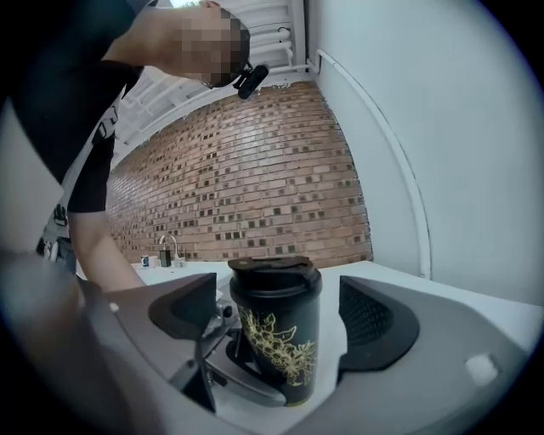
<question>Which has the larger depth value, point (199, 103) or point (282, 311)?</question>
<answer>Point (199, 103).</answer>
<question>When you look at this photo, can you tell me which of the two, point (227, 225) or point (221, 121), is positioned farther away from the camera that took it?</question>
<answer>Point (221, 121).</answer>
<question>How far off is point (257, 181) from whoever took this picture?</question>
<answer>85.7 cm.</answer>
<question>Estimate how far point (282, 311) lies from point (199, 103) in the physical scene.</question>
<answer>191.7 cm.</answer>
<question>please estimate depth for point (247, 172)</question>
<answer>88.0 cm.</answer>
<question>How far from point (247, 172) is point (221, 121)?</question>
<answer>67.4 cm.</answer>
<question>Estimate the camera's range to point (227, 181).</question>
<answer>89.4 cm.</answer>
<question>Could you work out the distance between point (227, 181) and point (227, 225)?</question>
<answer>32.2 cm.</answer>
